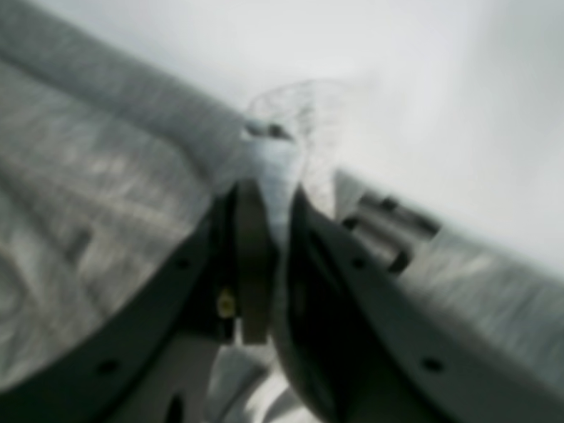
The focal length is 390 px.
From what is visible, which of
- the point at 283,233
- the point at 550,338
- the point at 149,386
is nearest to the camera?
the point at 149,386

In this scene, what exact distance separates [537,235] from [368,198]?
8.2cm

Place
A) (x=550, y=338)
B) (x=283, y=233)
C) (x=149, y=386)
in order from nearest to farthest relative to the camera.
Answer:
(x=149, y=386) → (x=283, y=233) → (x=550, y=338)

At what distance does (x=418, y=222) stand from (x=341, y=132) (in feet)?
0.206

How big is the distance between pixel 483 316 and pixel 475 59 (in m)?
0.129

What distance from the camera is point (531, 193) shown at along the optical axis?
0.194 m

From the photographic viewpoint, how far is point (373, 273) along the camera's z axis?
0.268 feet

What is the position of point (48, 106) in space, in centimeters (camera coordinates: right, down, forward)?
(-14.7, -6.6, 24.4)

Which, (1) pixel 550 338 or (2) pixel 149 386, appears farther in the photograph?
(1) pixel 550 338

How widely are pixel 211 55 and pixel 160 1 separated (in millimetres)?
51

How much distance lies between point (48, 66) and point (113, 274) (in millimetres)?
154

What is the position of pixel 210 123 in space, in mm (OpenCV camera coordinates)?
(-42, -51, 228)

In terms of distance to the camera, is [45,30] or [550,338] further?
[45,30]

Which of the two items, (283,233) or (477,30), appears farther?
(477,30)

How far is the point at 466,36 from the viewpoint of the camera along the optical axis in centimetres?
20.5

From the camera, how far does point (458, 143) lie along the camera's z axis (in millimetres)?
203

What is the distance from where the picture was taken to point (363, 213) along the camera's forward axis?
20.7cm

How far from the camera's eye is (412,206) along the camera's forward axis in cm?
20.5

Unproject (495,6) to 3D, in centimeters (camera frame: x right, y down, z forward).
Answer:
(10.8, -10.3, 20.3)

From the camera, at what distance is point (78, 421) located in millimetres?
47

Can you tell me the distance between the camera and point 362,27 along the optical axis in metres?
0.217

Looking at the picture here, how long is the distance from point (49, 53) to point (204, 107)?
12.0 cm

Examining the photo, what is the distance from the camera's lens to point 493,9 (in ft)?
0.665
